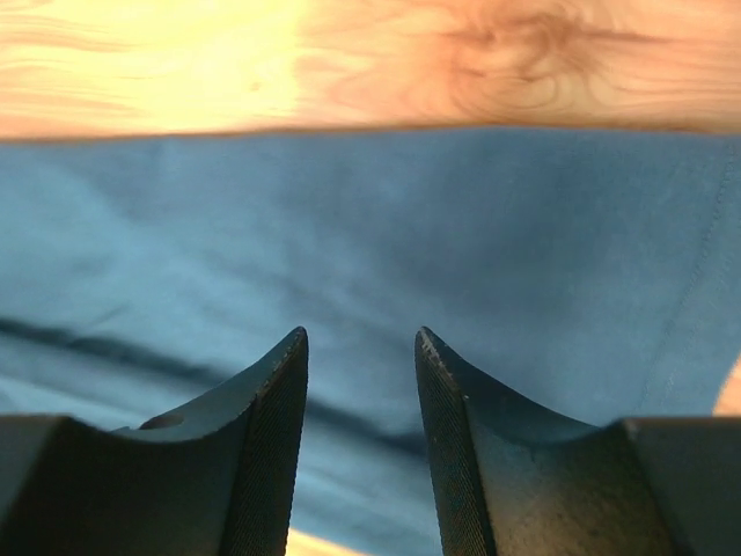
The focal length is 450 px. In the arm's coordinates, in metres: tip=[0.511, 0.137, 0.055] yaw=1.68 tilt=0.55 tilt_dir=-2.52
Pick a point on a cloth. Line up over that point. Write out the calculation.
Cloth: pixel (570, 257)
Where the gripper would land: (382, 304)
Offset right in the image ≈ 0.063 m
Offset up in the image ≈ 0.025 m
Image right, in the arm's axes = (cos(yaw), sin(yaw)) = (cos(1.68), sin(1.68)) = (-0.109, 0.994)
Image up, in the arm's axes = (-sin(yaw), cos(yaw)) = (-0.994, -0.109)
Move = offset right * image right + offset up * image up = 0.063 * (-0.109, 0.994) + 0.025 * (-0.994, -0.109) = (-0.032, 0.060) m
New position = tip + move = (0.511, 0.137) + (-0.032, 0.060) = (0.479, 0.197) m
Distance to move = sqrt((-0.032)^2 + 0.060^2) = 0.068 m
Already lined up (within 0.02 m)? 0.068 >= 0.02, so no
